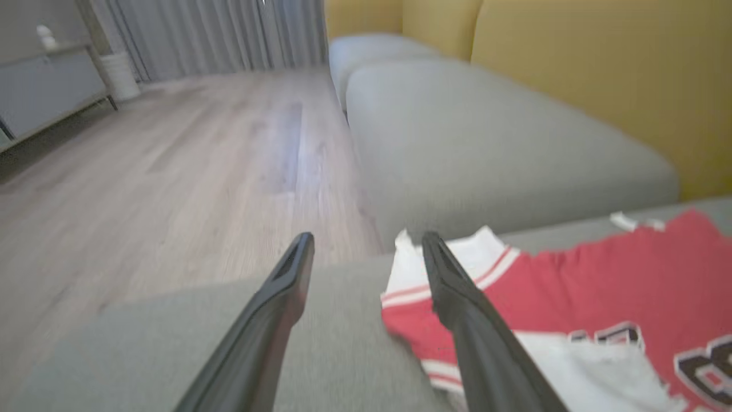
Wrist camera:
- the spot at <120, 74> distance from viewpoint (feet): 7.3
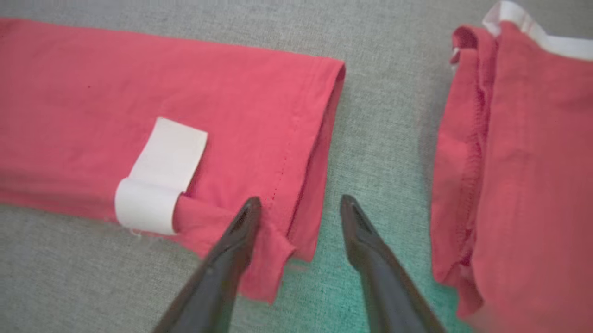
- the spot at <174, 40> distance from viewpoint (feet): 0.4
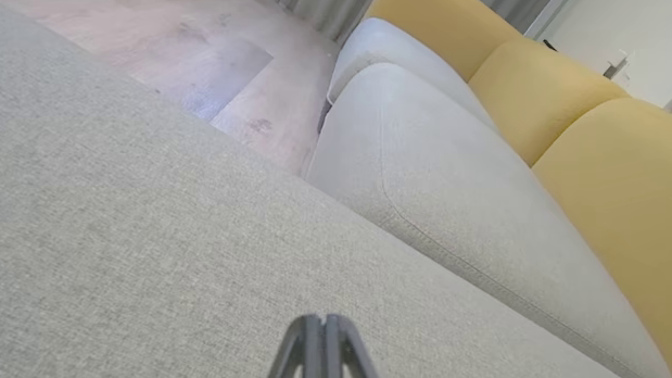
- the spot at <549, 171> distance from viewpoint (feet): 5.2
